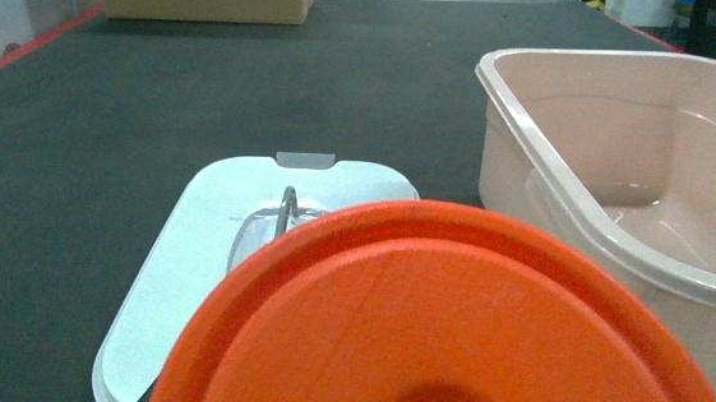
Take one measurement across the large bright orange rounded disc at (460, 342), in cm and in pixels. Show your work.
Real span ≈ 6.9 cm
Opposite edges: (176, 342), (677, 342)
Span in the image = 677 - 176 = 501 px
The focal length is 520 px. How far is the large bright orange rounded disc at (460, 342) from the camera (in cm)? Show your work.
Distance = focal length · real span / span in the image = 520 · 6.9 / 501 = 7.2 cm
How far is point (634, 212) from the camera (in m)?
0.503
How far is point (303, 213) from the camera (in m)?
0.483
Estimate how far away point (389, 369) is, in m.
0.072
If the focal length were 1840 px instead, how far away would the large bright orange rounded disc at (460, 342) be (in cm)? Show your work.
Distance = focal length · real span / span in the image = 1840 · 6.9 / 501 = 25.3 cm
